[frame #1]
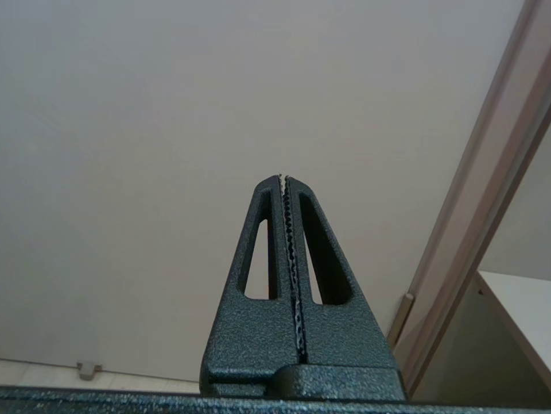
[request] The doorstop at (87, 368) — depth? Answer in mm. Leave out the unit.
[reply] 739
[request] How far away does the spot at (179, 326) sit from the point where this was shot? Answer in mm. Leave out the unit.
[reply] 690
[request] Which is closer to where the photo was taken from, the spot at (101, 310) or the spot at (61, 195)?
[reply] spot at (61, 195)
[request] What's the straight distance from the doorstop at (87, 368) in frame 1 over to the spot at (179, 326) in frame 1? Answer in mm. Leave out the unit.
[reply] 241
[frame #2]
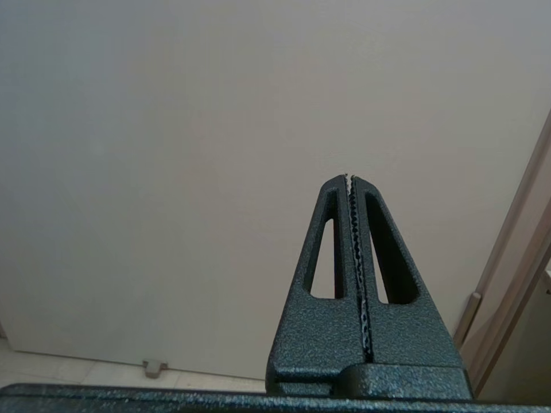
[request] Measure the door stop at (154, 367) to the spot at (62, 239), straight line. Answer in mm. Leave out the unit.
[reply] 321
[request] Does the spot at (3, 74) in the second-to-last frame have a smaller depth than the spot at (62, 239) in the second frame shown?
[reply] Yep.
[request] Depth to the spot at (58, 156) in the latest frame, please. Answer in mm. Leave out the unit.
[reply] 607
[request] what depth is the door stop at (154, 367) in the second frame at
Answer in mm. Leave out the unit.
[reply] 797
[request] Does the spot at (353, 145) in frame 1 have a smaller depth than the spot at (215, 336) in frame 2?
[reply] Yep.
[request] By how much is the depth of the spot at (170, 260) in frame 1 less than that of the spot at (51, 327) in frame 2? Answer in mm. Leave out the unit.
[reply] 195
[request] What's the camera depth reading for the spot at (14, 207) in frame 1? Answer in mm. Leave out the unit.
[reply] 578
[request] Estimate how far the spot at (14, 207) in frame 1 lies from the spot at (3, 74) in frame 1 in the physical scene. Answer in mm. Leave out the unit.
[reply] 216
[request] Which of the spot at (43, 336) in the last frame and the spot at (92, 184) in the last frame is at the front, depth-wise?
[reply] spot at (92, 184) in the last frame
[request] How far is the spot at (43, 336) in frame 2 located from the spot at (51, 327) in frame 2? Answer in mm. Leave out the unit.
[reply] 42
